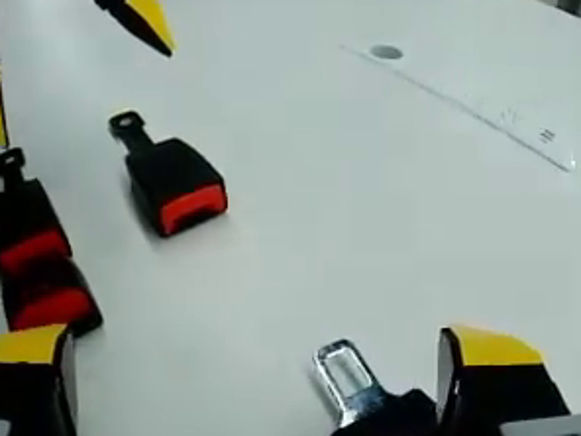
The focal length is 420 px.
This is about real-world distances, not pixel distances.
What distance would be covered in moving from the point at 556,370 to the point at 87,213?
318mm

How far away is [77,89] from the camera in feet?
1.282

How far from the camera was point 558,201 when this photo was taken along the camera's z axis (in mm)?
287

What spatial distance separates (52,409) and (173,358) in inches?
5.23

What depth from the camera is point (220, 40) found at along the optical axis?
48.0cm

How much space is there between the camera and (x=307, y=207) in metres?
0.280

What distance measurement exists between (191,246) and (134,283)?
4.3 centimetres

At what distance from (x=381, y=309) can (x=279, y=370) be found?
0.217 ft

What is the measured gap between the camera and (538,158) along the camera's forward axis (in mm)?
327

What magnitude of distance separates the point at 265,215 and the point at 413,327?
11.9 centimetres

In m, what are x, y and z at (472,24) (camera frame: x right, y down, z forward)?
(0.300, -0.292, 0.565)

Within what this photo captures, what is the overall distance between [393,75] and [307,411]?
14.09 inches

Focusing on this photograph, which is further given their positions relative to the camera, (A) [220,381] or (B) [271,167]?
(B) [271,167]

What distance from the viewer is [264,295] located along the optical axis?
0.230m

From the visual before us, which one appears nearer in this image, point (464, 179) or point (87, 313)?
point (87, 313)

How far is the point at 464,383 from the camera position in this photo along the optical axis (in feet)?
0.277

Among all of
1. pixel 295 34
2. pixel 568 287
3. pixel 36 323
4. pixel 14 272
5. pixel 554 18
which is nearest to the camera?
pixel 36 323

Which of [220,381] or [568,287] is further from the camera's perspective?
[568,287]

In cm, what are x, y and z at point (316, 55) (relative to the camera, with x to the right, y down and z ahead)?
(3.3, -18.5, 45.1)

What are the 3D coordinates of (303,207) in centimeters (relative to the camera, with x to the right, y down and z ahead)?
(0.9, -0.7, 28.0)

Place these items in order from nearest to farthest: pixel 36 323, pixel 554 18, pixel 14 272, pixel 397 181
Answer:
pixel 36 323 < pixel 14 272 < pixel 397 181 < pixel 554 18

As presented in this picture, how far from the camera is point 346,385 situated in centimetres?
18.5

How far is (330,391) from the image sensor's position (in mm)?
185
